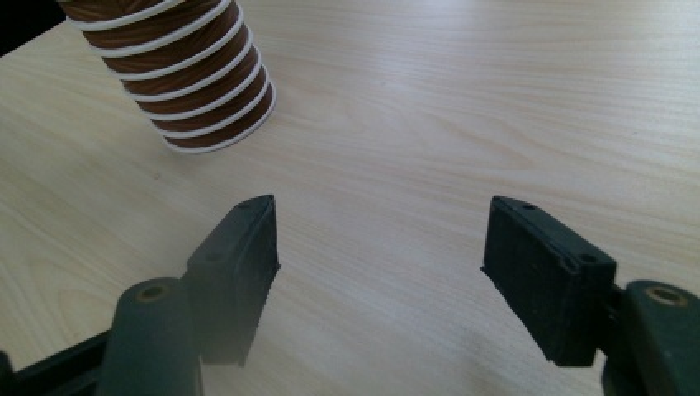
Input: Where along the depth axis is pixel (136, 337), counting from the camera? Reply in plain English.
Output: Looks like 5.4 centimeters.
Input: Checking: how far is pixel (380, 248) from my camera right now? Reply in plain English.
Output: Somewhere near 16.8 centimeters.
Input: From where this photo was taken, how far away is pixel (646, 159)? Reply in plain English.
Output: Looks like 16.9 centimeters.
